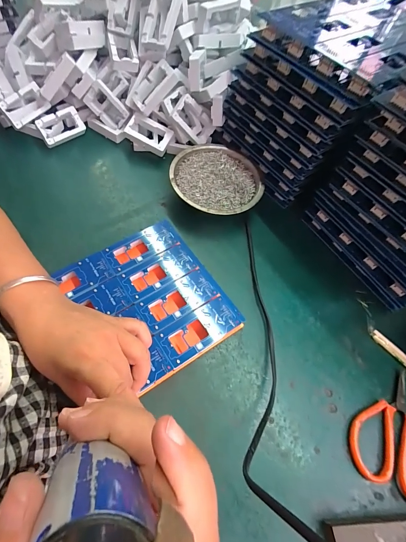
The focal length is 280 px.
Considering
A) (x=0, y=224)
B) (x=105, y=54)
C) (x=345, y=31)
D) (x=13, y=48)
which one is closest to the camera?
(x=0, y=224)

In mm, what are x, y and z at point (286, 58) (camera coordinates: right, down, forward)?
(87, -239, 330)

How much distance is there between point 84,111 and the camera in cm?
43.2

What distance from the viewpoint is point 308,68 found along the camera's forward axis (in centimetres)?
31.9

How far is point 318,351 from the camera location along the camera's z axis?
34.4 cm

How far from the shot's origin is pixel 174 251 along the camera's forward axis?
34.1 cm

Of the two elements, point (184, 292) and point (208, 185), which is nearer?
point (184, 292)

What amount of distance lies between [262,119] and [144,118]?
0.175 metres

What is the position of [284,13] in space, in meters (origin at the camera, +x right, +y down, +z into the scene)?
(0.089, -0.306, 0.348)

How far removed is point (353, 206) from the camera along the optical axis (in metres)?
0.364

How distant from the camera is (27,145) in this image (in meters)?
0.407

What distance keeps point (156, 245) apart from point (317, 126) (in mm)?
227

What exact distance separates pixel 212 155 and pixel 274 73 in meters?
0.118

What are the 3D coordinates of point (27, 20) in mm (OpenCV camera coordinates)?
(-298, -420, 415)

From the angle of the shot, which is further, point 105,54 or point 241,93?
point 105,54

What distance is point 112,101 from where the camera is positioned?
413 mm

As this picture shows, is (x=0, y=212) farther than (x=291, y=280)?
No

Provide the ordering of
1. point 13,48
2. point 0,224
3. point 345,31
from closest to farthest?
1. point 0,224
2. point 345,31
3. point 13,48

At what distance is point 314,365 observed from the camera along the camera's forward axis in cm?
33.6

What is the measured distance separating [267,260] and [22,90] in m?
0.453

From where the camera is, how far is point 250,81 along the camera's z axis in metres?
0.372

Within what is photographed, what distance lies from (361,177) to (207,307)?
22.5cm

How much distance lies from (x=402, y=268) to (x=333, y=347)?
0.117 meters
